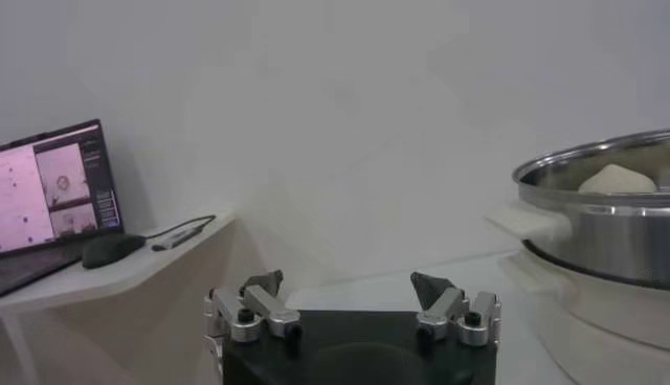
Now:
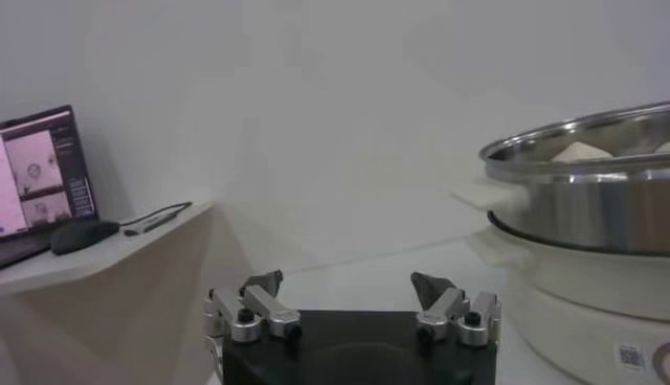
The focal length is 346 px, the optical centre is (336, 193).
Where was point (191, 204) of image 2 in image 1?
[214, 218]
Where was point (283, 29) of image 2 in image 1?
[307, 45]
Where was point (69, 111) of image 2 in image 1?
[98, 125]
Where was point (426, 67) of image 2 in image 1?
[451, 83]
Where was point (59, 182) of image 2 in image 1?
[86, 194]
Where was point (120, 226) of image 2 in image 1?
[146, 239]
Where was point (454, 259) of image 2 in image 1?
[479, 277]
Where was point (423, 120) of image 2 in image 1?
[447, 136]
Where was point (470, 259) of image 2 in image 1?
[495, 278]
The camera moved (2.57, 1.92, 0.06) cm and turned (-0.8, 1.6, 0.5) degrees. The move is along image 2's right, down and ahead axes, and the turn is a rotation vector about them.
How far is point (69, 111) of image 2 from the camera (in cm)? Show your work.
Same point in image 1: (98, 125)
Lens distortion: small
Corrected for the turn = (98, 125) rotated by (0.8, -1.6, -0.5) degrees = (82, 121)
Disparity in x = 82 - 69 = 13 px
Pixels from centre = 82 - 336 = -254 px
Depth = (focal length × move right - pixels from centre × move ahead) / disparity = (346 × 2.57 - (-254) × 0.06) / 13 = (889.22 - (-15.24)) / 13 = 904.46 / 13 = 69.6 cm
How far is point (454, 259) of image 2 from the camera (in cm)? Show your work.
Same point in image 1: (479, 277)
Lens distortion: small
Corrected for the turn = (479, 277) rotated by (0.8, -1.6, -0.5) degrees = (468, 270)
Disparity in x = 468 - 454 = 14 px
Pixels from centre = 468 - 336 = 132 px
Depth = (focal length × move right - pixels from centre × move ahead) / disparity = (346 × 2.57 - 132 × 0.06) / 14 = (889.22 - 7.92) / 14 = 881.3 / 14 = 62.9 cm
